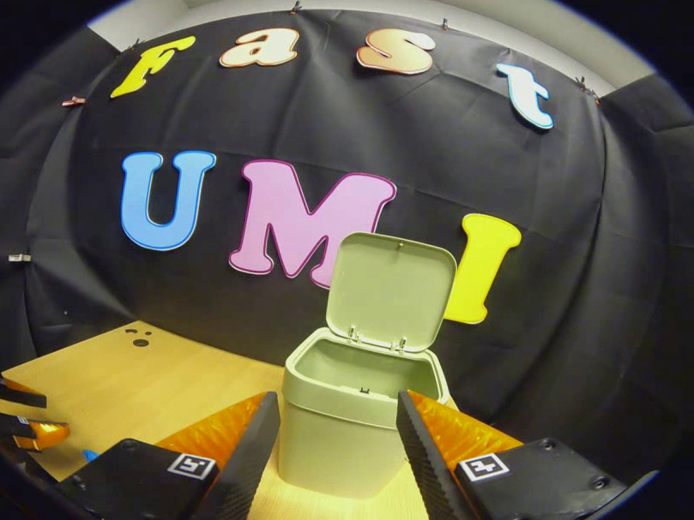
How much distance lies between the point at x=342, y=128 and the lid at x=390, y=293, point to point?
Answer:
About 16.5in
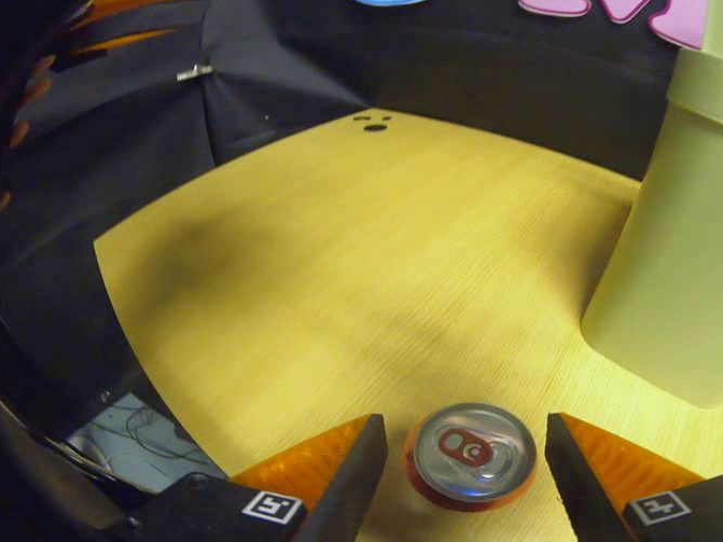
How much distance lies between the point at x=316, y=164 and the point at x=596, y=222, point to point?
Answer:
About 18.8in
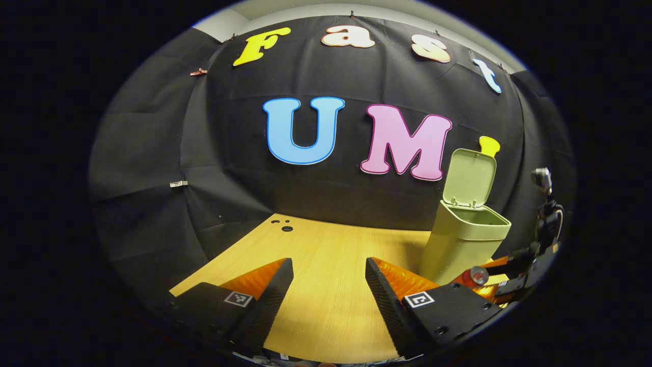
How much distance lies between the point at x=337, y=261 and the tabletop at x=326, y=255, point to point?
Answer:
About 2.1in
